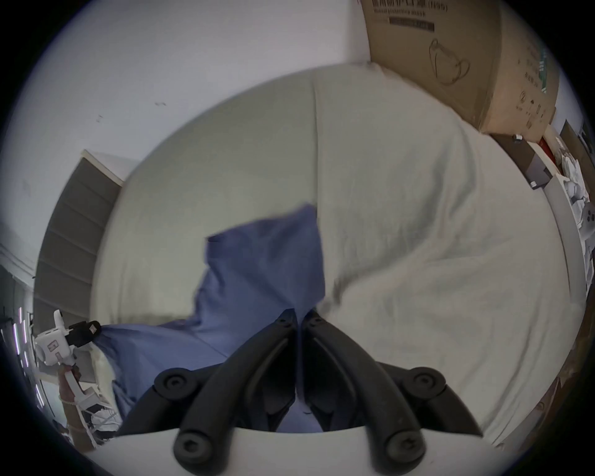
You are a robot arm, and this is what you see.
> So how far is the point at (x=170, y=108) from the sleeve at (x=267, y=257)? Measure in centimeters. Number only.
86.0
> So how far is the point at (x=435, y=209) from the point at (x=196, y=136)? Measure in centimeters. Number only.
65.4
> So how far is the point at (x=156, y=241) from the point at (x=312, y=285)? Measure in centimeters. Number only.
34.8
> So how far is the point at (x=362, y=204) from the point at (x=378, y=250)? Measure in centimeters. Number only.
6.2
